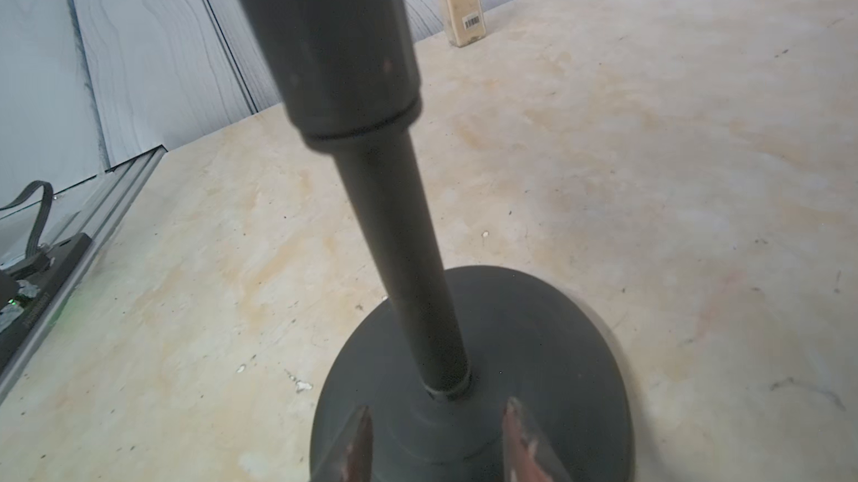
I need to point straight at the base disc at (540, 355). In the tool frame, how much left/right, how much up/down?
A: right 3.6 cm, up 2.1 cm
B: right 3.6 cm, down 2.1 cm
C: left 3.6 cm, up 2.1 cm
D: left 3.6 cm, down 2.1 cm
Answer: B
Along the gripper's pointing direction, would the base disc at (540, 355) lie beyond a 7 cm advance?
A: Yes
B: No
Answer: B
